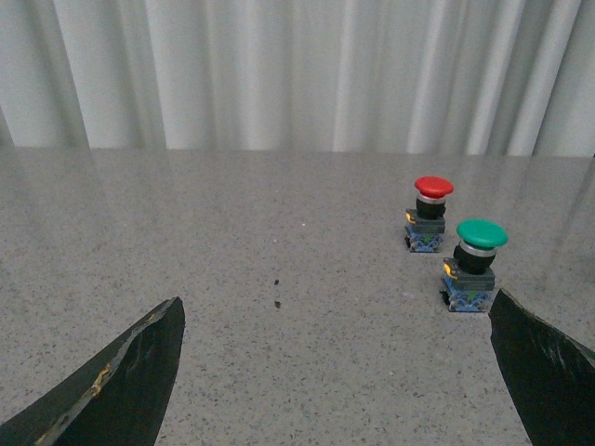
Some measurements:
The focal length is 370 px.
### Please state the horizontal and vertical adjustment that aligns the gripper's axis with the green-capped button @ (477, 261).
Right 0.135 m, then down 0.100 m

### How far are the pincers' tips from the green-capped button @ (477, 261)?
0.234 m

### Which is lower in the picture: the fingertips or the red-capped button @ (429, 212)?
The fingertips

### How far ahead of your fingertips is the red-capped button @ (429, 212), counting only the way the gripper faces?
0.256 m

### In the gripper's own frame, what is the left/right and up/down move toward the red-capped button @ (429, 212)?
Right 0.127 m, then down 0.105 m

